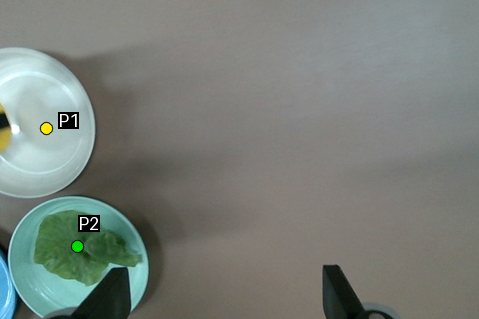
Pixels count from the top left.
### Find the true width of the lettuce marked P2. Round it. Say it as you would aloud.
Nine centimetres.

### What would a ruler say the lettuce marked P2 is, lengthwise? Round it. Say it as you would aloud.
Fourteen centimetres.

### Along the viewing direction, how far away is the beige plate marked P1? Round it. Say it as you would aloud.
Forty-four centimetres.

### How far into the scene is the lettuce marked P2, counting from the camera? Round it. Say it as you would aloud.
Forty-four centimetres.

